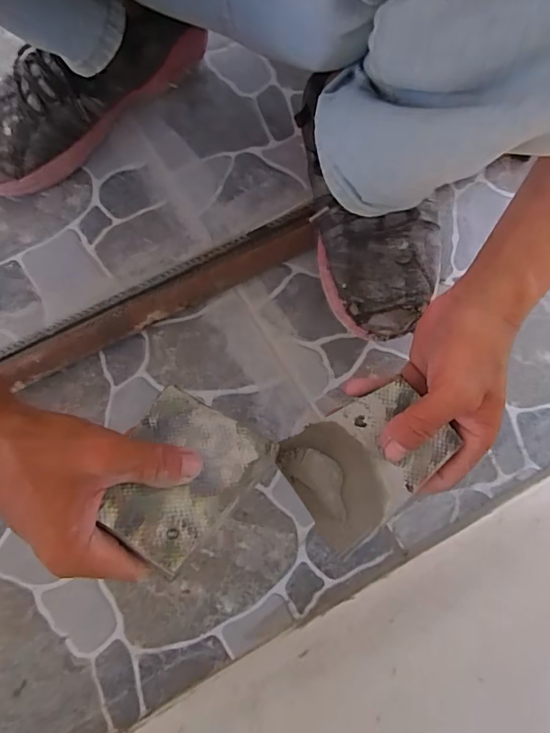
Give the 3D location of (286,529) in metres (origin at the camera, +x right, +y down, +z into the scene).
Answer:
(0.010, 0.147, 0.436)

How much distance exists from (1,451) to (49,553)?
0.187 ft

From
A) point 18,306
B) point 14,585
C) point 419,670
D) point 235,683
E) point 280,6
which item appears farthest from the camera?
point 18,306

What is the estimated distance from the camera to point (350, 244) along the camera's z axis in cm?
41.0

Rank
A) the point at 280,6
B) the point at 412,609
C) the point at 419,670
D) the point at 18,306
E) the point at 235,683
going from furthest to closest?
the point at 18,306 → the point at 235,683 → the point at 412,609 → the point at 280,6 → the point at 419,670

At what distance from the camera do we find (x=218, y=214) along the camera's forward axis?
49.0 cm

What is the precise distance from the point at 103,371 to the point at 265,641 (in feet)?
0.928

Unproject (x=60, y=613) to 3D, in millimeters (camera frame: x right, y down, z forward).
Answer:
(-187, 214, 412)

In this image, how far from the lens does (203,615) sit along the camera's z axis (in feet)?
1.367

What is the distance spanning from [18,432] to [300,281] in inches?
12.24

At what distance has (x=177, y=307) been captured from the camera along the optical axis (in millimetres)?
448

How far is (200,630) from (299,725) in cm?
16.1

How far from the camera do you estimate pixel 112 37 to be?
35.4cm

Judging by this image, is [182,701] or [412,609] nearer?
[412,609]

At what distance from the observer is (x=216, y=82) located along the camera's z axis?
522 mm

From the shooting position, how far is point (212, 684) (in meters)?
0.397

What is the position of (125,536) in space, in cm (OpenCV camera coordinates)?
(-8.1, 9.1, 25.6)

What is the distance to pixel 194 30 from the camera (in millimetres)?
465

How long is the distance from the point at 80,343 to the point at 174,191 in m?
0.185

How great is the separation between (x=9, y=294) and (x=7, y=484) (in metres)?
0.283

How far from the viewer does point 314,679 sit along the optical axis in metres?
0.314

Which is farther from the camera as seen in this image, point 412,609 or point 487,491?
point 487,491

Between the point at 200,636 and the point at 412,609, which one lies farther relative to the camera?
the point at 200,636
